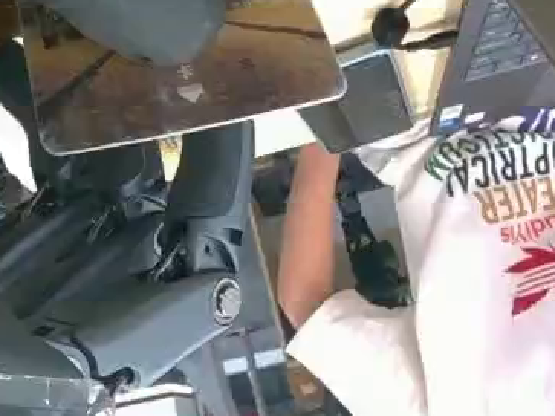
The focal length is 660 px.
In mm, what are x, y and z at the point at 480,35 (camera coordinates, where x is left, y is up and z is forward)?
(-125, 108, 423)

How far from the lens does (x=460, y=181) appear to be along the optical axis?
2.451 feet

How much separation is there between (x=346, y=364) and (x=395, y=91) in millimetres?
347

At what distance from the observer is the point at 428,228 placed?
0.76 meters

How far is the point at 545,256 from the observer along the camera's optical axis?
0.71 meters

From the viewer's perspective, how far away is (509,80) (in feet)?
1.57

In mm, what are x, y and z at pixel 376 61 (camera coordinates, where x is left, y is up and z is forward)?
(-63, 95, 435)

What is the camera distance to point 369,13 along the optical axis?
0.41 meters

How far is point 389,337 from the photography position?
0.72m

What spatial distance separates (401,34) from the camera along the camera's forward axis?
412mm

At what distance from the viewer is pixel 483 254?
71.7 cm

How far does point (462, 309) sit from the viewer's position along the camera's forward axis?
706mm

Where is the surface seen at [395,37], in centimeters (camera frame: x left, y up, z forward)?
(-7.1, 10.5, 41.1)
